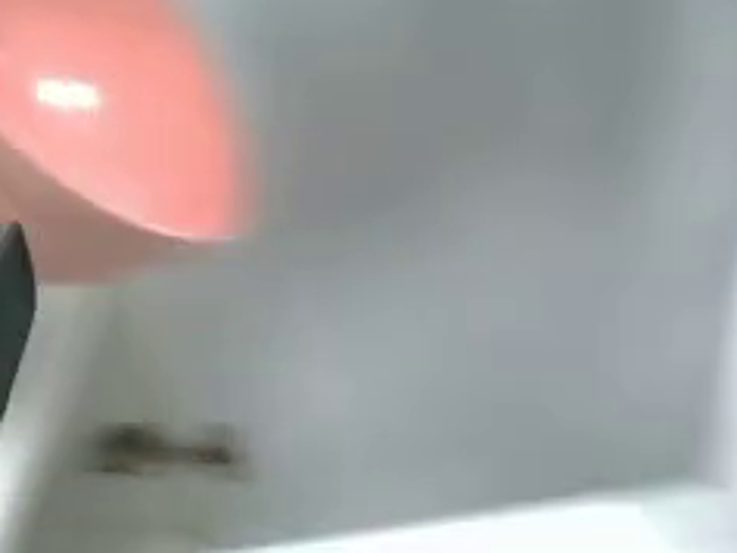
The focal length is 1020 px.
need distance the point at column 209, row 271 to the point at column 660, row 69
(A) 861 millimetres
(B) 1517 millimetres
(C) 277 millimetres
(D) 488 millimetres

(C)

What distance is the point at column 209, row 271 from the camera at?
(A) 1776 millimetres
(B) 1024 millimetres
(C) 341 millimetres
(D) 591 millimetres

(D)

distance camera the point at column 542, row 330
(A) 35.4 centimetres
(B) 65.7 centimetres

(B)

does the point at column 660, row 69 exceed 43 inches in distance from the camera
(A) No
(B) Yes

(A)

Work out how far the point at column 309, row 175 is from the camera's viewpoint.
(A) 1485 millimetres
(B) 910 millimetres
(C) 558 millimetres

(C)

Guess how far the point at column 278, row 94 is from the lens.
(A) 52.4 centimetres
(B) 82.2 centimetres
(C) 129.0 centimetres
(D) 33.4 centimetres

(A)

